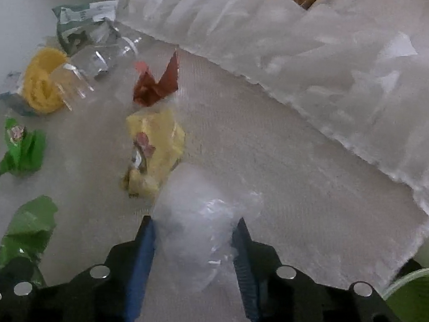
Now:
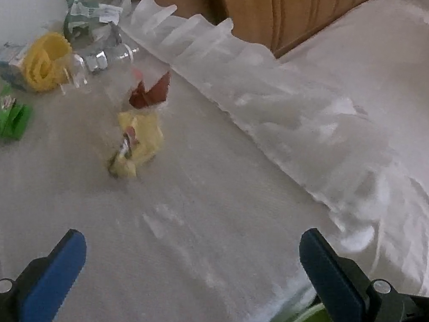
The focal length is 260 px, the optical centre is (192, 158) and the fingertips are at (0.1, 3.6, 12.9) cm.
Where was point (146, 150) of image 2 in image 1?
[166, 157]
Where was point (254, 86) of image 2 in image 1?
[285, 45]
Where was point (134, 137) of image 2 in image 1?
[148, 144]
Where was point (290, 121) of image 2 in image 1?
[340, 79]
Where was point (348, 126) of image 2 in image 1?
[413, 72]
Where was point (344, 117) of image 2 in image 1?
[406, 61]
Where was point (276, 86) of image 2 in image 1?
[312, 38]
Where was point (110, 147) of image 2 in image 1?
[126, 162]
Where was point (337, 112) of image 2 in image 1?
[395, 56]
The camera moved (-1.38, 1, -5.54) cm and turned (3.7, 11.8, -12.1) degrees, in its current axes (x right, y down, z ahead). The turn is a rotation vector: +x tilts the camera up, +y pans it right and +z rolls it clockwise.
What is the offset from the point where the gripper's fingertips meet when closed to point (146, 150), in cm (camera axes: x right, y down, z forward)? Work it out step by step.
In image 1: (166, 157)
Lens distortion: small
With the camera's turn undone = (166, 157) rotated by (-3.7, -11.8, 12.1) degrees = (109, 163)
Shift in x = 109 - 146 = -37 px
Pixels from centre = 109 - 192 = -83 px
Depth = (focal length · move right - pixels from centre · move ahead) / shift = (260 · (-1.38) - (-83) · (-5.54)) / (-37) = (-358.8 - 459.82) / (-37) = -818.62 / (-37) = 22.1 cm
Right of the camera = (x - centre x) · depth / focal length = (146 - 192) · 22.1 / 260 = -3.9 cm
Down from the camera = (y - centre y) · depth / focal length = (150 - 158) · 22.1 / 260 = -0.7 cm
From the fingertips = (right, down, depth) - fingertips = (-3.9, -0.7, 22.1) - (0.1, 3.6, 12.9) = (-4.0, -4.3, 9.2) cm
Is that point where the fingertips would close? no
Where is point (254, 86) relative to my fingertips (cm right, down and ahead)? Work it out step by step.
In image 1: (285, 45)
Lens distortion: too large to triangulate
Depth ≈ 25.4 cm
Right of the camera ≈ 6.3 cm
Down from the camera ≈ -7.3 cm
From the fingertips = (right, down, depth) - fingertips = (6.3, -7.3, 25.4) - (0.1, 3.6, 12.9) = (6.2, -10.9, 12.5) cm
Is that point where the fingertips would close? no
